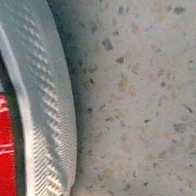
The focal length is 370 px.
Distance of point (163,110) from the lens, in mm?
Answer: 128 mm
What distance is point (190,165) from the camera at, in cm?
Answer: 12.3 cm
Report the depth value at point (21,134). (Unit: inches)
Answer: 4.6 in
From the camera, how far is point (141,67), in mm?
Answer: 132 mm
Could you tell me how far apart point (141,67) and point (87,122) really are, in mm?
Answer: 30 mm
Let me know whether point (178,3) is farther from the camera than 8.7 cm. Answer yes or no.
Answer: Yes
